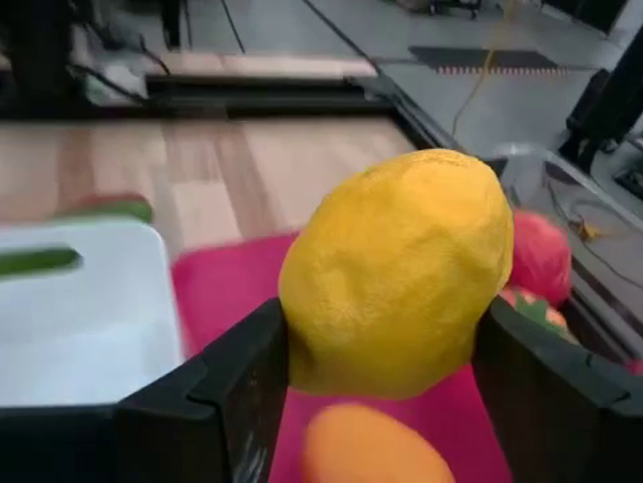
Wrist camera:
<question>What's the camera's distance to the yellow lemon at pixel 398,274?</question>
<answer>approx. 8.5 centimeters</answer>
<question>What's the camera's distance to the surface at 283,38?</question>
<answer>approx. 295.8 centimeters</answer>
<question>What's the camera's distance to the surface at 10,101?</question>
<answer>approx. 39.8 centimeters</answer>
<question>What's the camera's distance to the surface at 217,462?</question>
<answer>approx. 6.1 centimeters</answer>
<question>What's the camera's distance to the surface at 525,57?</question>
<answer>approx. 352.2 centimeters</answer>
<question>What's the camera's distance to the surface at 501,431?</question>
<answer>approx. 8.6 centimeters</answer>
